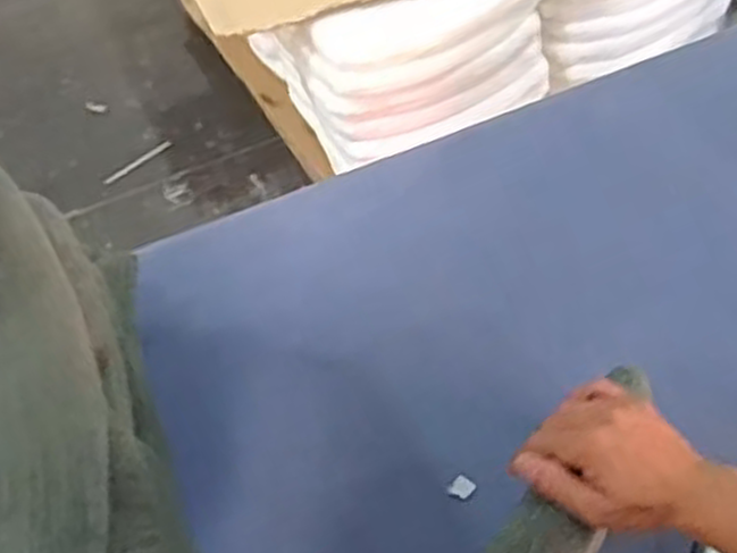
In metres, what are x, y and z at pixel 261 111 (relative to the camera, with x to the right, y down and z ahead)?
(-0.247, -0.388, 2.074)

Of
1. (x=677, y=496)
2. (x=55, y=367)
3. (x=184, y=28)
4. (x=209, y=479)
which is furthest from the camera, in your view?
(x=184, y=28)

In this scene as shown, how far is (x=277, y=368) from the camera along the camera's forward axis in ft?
2.915

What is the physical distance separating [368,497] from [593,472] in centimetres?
31.0

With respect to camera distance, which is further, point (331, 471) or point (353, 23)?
point (353, 23)

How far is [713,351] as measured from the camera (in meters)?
0.818

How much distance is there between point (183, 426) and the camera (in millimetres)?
835

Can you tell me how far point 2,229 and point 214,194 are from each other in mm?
1482

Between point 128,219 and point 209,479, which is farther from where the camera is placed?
point 128,219

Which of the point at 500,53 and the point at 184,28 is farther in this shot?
the point at 184,28

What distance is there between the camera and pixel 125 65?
234.8 cm

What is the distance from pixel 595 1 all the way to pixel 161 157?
107.8 centimetres

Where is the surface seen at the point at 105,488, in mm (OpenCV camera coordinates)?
(-162, 132, 540)

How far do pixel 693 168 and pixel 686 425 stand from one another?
341 mm

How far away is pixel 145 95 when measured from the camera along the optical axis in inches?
89.54

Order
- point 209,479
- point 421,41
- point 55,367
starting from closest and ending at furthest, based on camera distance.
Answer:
point 55,367 → point 209,479 → point 421,41

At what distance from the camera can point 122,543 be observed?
539 millimetres

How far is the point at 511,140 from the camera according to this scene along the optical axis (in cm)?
104.7

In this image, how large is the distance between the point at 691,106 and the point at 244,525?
0.742m

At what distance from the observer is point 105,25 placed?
95.91 inches

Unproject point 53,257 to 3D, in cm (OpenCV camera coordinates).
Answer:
(-23.3, -1.3, 66.8)

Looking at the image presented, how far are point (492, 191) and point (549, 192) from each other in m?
0.067

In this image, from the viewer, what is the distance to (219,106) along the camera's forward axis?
211.1 centimetres
